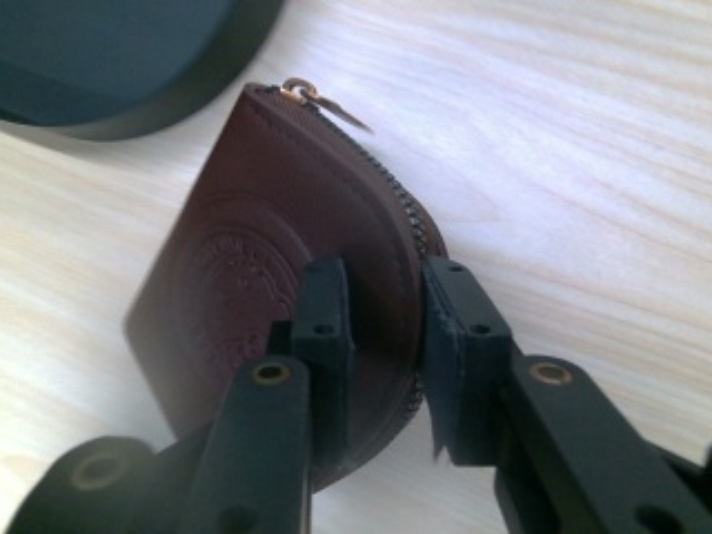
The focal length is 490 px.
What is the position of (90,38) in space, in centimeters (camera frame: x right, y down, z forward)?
(-9.9, -8.5, 17.5)

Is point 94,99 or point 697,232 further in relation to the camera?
point 94,99

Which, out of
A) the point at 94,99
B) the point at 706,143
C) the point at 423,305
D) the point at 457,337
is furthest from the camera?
the point at 94,99

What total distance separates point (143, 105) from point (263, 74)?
44 millimetres

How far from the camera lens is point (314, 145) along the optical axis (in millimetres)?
115

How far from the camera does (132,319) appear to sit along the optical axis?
16.2 cm

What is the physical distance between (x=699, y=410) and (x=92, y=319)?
0.718ft

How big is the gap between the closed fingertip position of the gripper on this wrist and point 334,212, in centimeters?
2.2

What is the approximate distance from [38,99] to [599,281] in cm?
21.4

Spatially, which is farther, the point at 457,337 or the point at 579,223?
the point at 579,223

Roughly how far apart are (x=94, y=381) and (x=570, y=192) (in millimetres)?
190

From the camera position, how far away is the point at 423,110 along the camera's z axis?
16.3 centimetres

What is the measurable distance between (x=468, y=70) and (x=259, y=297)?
0.332 ft

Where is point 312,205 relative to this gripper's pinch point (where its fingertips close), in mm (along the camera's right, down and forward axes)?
(-15, -21, 5)

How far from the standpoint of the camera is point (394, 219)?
106 mm

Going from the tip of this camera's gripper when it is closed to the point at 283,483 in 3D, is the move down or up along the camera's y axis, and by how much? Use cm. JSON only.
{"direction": "down", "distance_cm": 1.7}

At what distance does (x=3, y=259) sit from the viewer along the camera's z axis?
0.190 m

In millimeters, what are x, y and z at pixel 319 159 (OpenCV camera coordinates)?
(-9, -26, 115)

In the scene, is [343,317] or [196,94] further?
[196,94]

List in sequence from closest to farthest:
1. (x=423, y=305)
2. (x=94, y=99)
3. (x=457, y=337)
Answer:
(x=457, y=337)
(x=423, y=305)
(x=94, y=99)

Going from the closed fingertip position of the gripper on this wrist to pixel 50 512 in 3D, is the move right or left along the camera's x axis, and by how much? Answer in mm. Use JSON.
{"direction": "left", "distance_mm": 37}

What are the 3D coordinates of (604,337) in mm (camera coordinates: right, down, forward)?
(82, 23, 162)

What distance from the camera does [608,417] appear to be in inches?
2.48

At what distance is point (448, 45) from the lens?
161 millimetres

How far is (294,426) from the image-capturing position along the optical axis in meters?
0.060

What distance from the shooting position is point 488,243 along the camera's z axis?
164mm

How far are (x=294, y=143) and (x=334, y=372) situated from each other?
64mm
